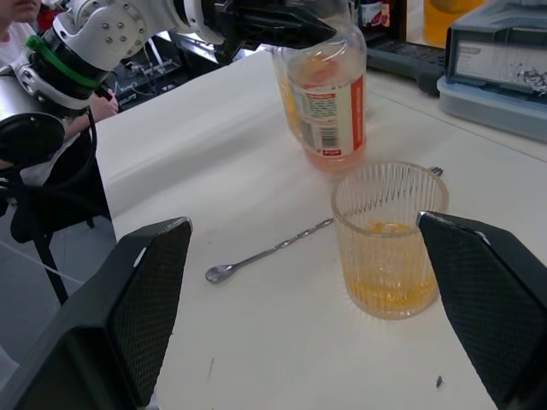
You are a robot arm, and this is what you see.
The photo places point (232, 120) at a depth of 51.8 cm.
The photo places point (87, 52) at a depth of 28.4 cm.
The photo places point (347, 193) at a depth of 23.0 cm.
